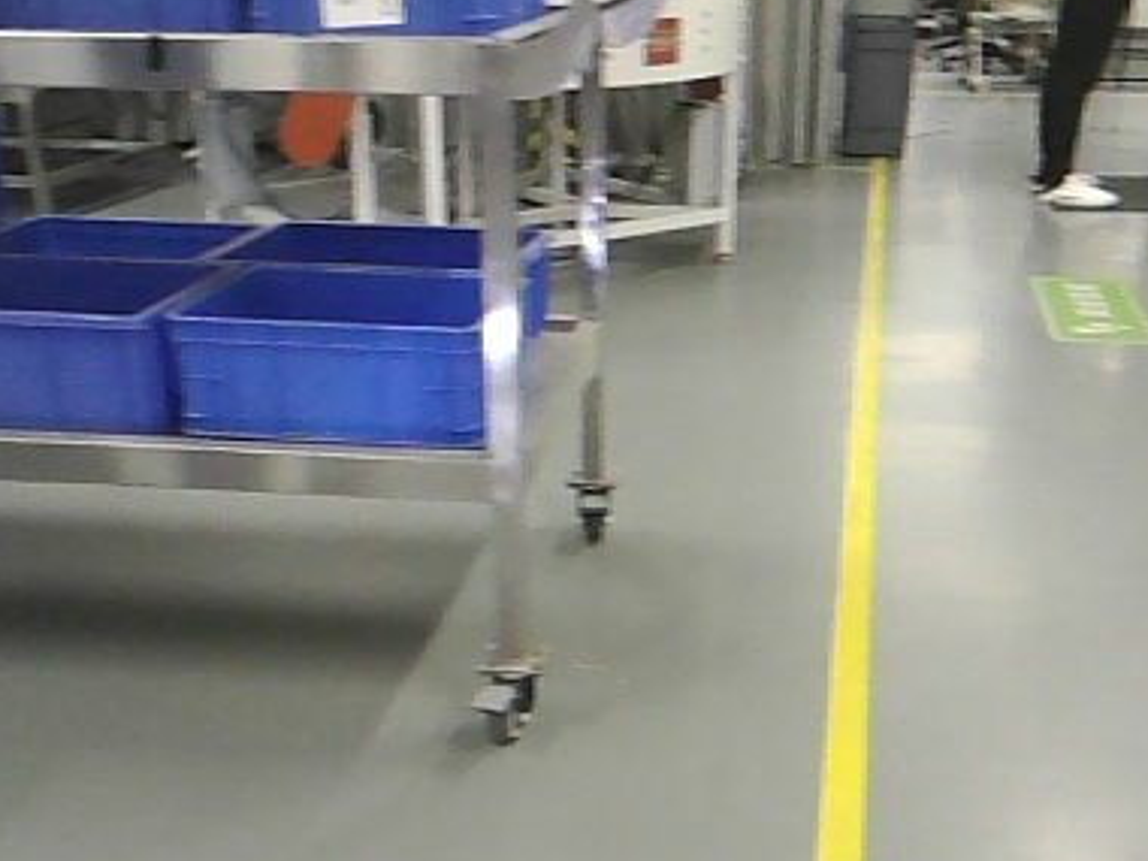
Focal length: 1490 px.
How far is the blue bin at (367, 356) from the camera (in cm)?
200.3
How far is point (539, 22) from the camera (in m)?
1.972
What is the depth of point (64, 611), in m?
2.438
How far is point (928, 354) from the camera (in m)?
3.918
